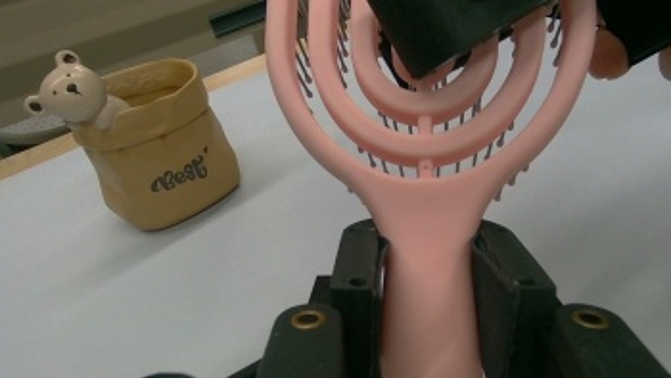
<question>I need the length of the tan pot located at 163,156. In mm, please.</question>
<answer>around 101 mm</answer>
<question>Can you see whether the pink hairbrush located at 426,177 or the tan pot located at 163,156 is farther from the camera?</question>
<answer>the tan pot</answer>
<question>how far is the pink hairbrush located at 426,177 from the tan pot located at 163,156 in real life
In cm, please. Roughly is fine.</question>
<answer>around 21 cm</answer>
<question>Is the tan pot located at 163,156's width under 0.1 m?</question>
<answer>yes</answer>
